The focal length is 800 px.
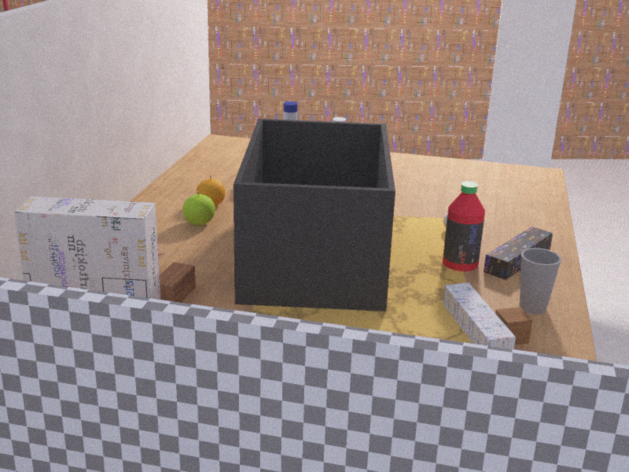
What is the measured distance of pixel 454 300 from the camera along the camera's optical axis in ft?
4.422

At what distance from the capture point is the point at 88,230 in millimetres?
1141

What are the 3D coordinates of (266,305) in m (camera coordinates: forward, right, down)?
(1.375, -0.082, 0.119)

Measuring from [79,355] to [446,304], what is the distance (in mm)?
760

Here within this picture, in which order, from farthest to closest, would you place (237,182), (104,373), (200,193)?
(200,193) → (237,182) → (104,373)

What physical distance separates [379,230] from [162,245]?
490 millimetres

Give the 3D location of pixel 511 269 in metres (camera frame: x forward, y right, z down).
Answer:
(1.496, 0.367, 0.062)

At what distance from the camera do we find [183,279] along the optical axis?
4.496 ft

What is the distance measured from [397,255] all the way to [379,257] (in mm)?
252

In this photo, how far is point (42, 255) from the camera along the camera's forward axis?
116.2 centimetres

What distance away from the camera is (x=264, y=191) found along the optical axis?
4.229ft

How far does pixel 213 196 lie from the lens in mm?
1740

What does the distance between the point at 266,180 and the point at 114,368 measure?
3.099ft

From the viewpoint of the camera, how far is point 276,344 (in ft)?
2.347

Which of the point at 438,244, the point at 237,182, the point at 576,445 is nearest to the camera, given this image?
the point at 576,445

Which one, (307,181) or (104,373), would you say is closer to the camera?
(104,373)

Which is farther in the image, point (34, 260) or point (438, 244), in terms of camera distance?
point (438, 244)

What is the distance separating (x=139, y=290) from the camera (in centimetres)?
117.6

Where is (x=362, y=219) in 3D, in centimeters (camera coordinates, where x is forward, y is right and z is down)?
(130.2, 7.8, -2.6)

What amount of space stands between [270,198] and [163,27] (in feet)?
2.489

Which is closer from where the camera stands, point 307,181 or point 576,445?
point 576,445

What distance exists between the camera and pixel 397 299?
1.411 metres

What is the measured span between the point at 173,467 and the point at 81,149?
35.33 inches
